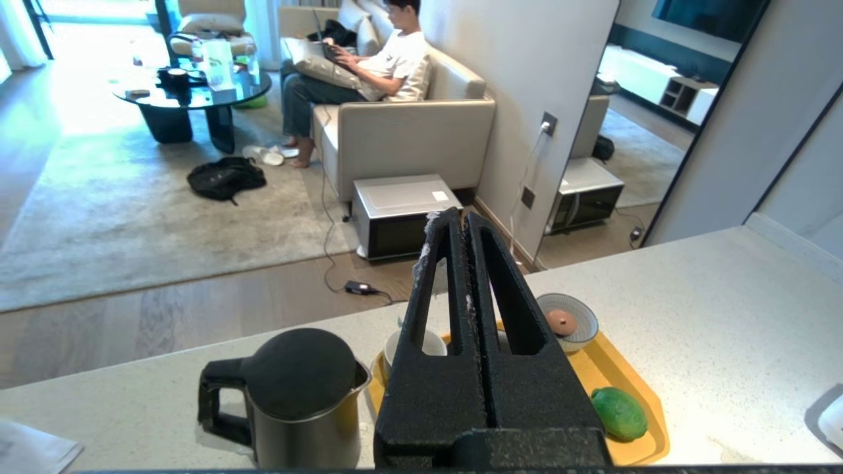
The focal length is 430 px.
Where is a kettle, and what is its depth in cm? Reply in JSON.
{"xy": [303, 377], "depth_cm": 45.4}
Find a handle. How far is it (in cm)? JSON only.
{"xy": [220, 376], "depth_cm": 44.4}
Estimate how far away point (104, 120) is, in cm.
299.9
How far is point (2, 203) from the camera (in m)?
2.159
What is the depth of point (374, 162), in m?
2.215
